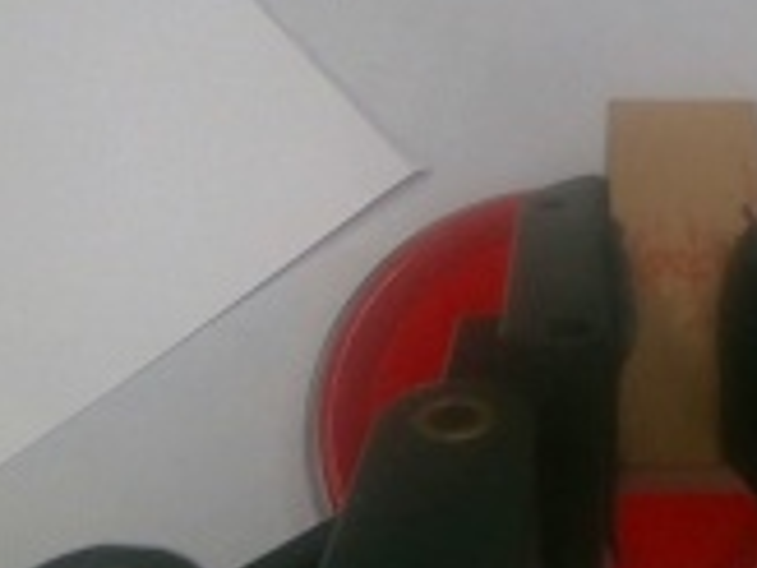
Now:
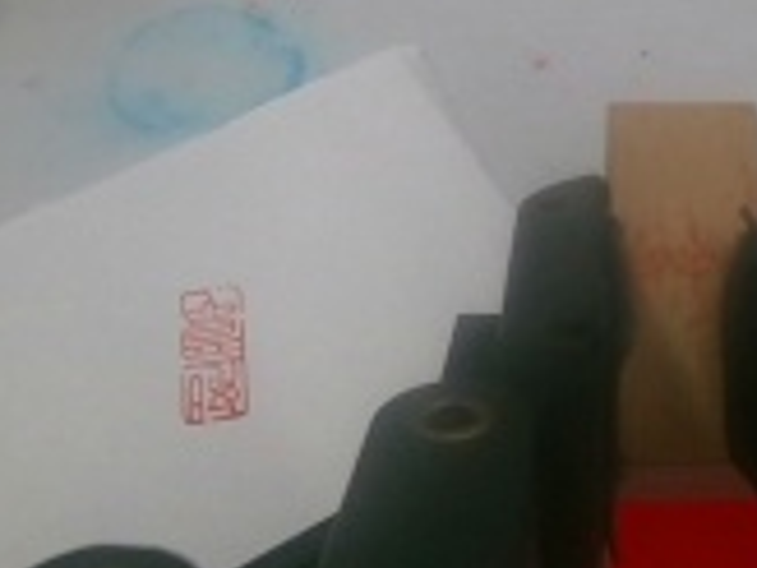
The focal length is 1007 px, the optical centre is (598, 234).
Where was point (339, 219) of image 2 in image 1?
[81, 66]
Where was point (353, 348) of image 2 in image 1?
[98, 205]
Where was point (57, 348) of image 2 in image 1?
out of view
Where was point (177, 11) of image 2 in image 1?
out of view
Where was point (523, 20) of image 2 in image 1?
out of view
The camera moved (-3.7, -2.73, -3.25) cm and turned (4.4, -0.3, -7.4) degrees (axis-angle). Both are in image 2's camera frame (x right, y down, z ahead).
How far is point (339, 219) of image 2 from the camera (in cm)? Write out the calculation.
In image 1: (81, 66)
Lens distortion: small
Without the rotation = (81, 66) rotated by (-4.4, 0.3, 7.4) degrees = (114, 81)
Parallax in x = 114 - 339 = -225 px
Pixels from centre = 114 - 598 = -484 px
Depth = (focal length · move right - pixels from centre · move ahead) / parallax = (1007 · (-3.7) - (-484) · (-3.25)) / (-225) = (-3725.9 - 1573) / (-225) = -5298.9 / (-225) = 23.6 cm
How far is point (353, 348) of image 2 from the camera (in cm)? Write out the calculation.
In image 1: (98, 205)
Lens distortion: small
Without the rotation = (98, 205) rotated by (-4.4, 0.3, 7.4) degrees = (108, 219)
Parallax in x = 108 - 353 = -245 px
Pixels from centre = 108 - 598 = -490 px
Depth = (focal length · move right - pixels from centre · move ahead) / parallax = (1007 · (-3.7) - (-490) · (-3.25)) / (-245) = (-3725.9 - 1592.5) / (-245) = -5318.4 / (-245) = 21.7 cm
